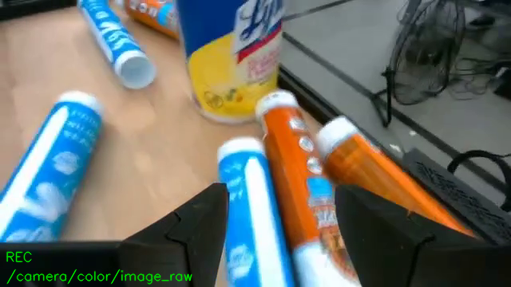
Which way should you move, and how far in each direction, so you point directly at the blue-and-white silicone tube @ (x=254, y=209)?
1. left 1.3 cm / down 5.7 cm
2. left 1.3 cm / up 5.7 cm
1
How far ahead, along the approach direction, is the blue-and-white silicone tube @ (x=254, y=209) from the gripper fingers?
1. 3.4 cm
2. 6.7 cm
2
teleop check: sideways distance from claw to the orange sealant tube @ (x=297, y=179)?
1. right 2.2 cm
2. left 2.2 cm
1
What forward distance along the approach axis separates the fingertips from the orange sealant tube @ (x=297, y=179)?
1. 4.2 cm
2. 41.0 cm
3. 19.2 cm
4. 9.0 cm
4
